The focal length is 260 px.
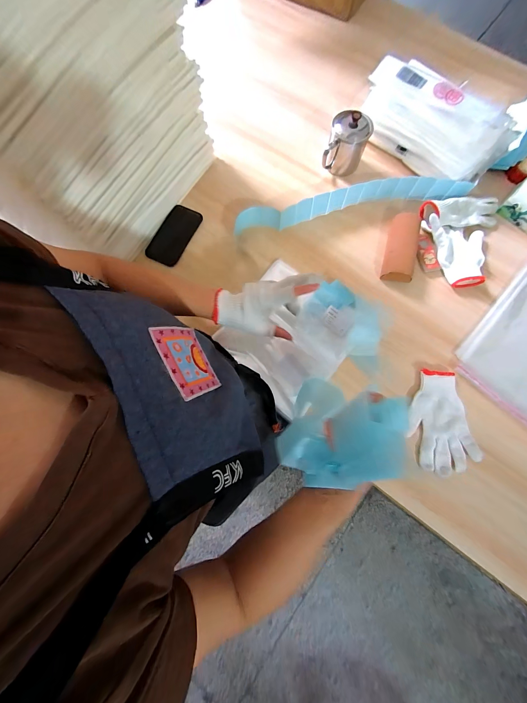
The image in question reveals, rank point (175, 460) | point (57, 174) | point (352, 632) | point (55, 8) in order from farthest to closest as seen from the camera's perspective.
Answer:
point (352, 632), point (57, 174), point (55, 8), point (175, 460)

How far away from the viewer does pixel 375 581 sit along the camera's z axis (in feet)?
3.73

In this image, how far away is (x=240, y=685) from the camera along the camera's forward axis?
103.7 centimetres

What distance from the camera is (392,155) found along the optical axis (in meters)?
0.65

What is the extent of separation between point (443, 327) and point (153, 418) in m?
0.61

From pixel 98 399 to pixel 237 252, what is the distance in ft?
1.63

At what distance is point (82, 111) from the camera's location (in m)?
0.35

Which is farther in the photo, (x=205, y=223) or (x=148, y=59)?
(x=205, y=223)

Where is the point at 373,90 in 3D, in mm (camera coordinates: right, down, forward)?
(252, -599, 601)

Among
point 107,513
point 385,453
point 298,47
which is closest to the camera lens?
point 107,513

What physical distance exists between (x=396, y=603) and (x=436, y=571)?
0.706 feet

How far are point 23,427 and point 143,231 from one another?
1.704 ft

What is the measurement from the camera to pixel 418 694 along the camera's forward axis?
0.97m

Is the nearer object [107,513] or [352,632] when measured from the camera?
[107,513]

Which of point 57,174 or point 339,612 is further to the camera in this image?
point 339,612

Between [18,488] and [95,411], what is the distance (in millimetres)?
55

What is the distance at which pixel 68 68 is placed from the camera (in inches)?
12.50

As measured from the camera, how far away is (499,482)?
50.1 cm

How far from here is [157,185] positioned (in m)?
0.54

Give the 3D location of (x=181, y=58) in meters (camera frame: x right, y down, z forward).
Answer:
(-0.144, -0.515, 0.462)

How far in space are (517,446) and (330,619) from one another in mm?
1112

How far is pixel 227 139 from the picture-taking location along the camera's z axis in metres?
0.68

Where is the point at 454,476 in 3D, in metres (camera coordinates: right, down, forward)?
(0.361, 0.236, 0.497)
